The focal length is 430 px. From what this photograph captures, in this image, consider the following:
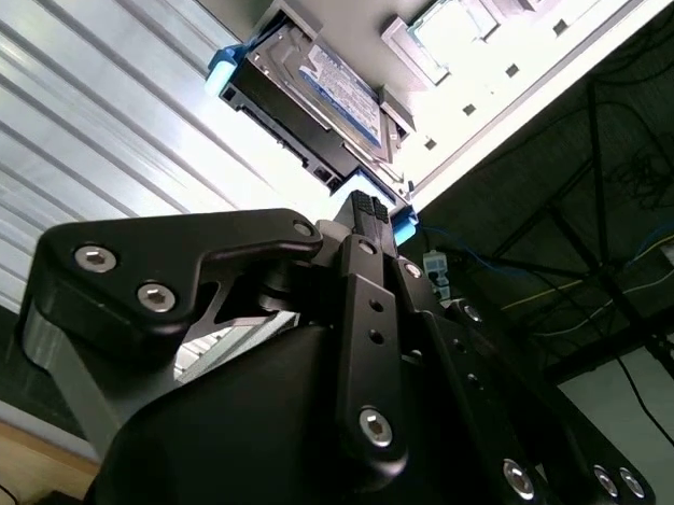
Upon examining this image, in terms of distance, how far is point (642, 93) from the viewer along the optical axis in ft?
3.545

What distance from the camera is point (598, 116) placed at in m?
1.116

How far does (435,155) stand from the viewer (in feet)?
1.167

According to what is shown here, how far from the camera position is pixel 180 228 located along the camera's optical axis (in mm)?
89

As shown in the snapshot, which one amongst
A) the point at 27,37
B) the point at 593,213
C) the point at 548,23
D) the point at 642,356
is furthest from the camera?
the point at 642,356

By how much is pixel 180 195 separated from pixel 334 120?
0.770 feet

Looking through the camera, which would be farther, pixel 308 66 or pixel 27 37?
pixel 27 37

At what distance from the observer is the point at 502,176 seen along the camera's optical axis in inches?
47.75

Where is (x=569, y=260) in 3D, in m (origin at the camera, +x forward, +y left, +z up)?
(1.344, -0.736, -0.024)

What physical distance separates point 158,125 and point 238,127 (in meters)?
0.067

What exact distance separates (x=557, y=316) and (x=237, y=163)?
4.716 feet

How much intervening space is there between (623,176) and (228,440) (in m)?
1.431

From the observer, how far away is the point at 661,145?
3.771 ft

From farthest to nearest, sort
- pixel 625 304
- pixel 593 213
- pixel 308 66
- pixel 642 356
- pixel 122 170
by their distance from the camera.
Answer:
1. pixel 642 356
2. pixel 593 213
3. pixel 625 304
4. pixel 122 170
5. pixel 308 66

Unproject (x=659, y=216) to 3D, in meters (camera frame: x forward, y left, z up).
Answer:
(1.264, -0.966, 0.107)

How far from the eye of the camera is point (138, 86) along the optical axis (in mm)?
334

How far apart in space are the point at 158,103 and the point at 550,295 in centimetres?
141.8

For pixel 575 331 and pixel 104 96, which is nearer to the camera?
pixel 104 96

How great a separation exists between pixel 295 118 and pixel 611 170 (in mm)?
1290

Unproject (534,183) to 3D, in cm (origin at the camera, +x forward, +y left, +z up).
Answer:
(121.7, -56.7, 19.8)

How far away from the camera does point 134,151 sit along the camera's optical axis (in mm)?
366

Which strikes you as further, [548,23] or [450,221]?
[450,221]

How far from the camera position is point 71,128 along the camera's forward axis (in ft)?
1.169
